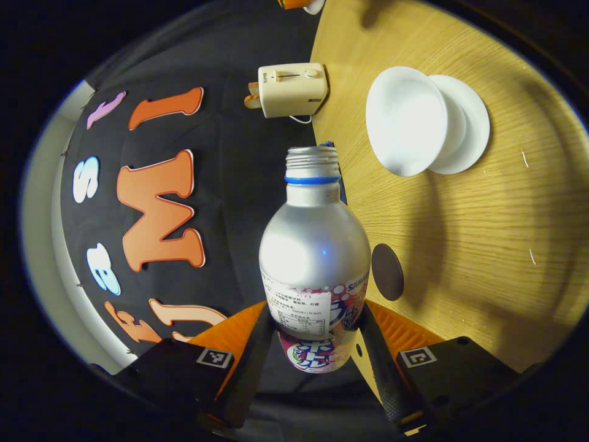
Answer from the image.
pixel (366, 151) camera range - 254 millimetres
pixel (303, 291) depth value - 86 millimetres
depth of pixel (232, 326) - 100 millimetres
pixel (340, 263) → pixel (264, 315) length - 73 millimetres
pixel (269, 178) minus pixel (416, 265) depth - 373 millimetres
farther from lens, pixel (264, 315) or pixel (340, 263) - pixel (264, 315)
